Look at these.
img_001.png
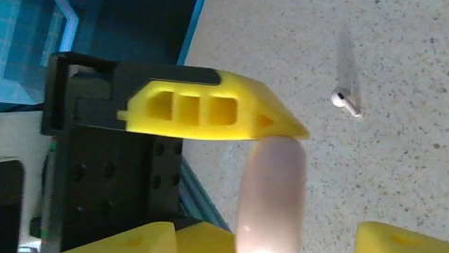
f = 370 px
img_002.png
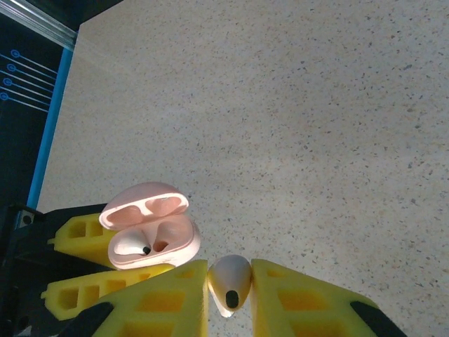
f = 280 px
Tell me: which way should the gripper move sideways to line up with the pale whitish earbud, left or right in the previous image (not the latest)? right
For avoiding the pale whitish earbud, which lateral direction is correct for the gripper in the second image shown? right
